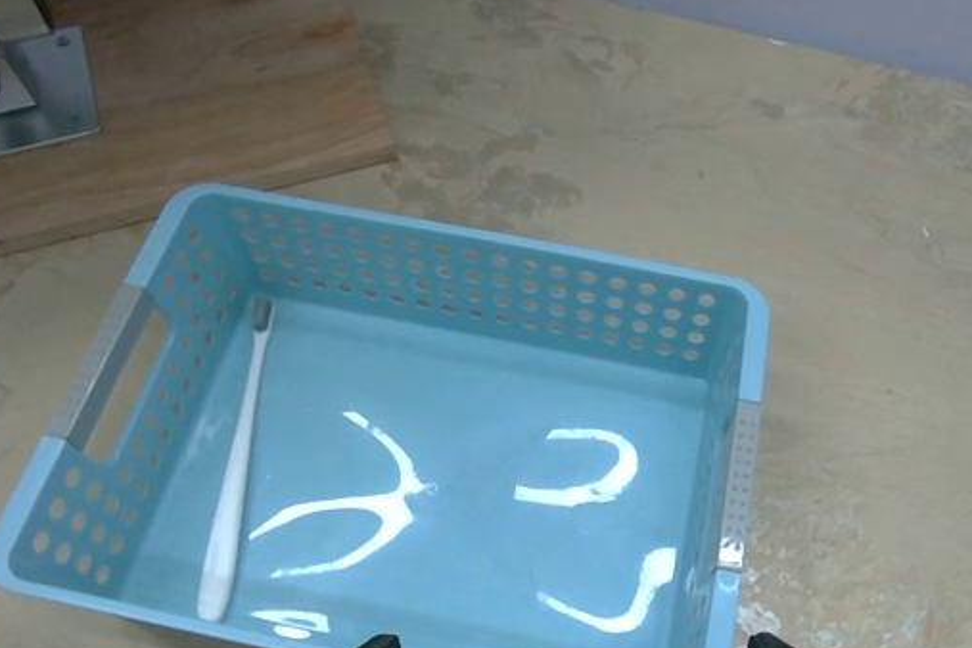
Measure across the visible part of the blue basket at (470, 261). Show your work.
Actual span ≈ 29.6 cm
Edge pixels: (73, 387), (750, 512)
Apparent span = √((750 - 73)² + (512 - 387)²) = 688 px
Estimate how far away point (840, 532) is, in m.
0.43
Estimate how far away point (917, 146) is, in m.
0.55
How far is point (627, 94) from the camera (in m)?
0.56
